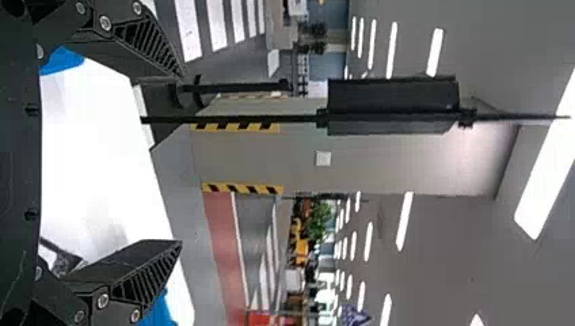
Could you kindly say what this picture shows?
It shows a sideways view past a black gripper into a big, brightly lit indoor space with a pillar bearing black and yellow stripes.
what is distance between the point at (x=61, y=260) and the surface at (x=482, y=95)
approximately 3.34 metres
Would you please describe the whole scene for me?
The photo is turned on its side and shows a large indoor space with long bright ceiling lights and a pale pillar marked with black and yellow striped bands. Two black gripper fingers reach in from one edge, near a bright white surface. Some greenery and a reddish strip of floor can be seen in the background.
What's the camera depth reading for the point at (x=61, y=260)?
approximately 0.38 metres
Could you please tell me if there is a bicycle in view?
No, there is no bicycle in view.
